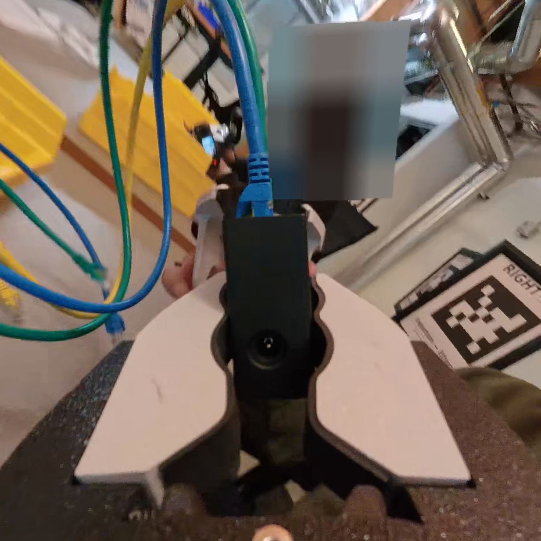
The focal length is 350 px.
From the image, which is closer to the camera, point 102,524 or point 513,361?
point 102,524

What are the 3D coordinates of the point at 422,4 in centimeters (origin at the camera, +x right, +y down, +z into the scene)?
(141.5, -243.1, 356.0)

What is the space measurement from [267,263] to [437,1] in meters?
4.13

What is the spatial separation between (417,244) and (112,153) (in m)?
4.13

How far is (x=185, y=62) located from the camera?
438.5cm

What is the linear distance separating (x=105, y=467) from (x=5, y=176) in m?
0.42

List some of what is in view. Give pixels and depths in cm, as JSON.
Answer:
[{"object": "black switch", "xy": [266, 295], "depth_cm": 10.1}]

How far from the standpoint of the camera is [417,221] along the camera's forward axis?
4005mm

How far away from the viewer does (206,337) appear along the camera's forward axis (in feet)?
0.30

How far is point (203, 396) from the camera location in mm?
74

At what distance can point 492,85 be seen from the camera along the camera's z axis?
387.3cm

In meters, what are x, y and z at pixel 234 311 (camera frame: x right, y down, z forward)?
(-0.011, 0.013, 0.102)

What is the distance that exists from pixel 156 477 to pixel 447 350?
2.602 ft

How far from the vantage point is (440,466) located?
60 millimetres

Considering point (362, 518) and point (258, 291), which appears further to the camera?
point (258, 291)

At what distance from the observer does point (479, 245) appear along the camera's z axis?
3.39 metres

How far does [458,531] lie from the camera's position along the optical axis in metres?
0.05

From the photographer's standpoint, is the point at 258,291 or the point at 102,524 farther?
the point at 258,291
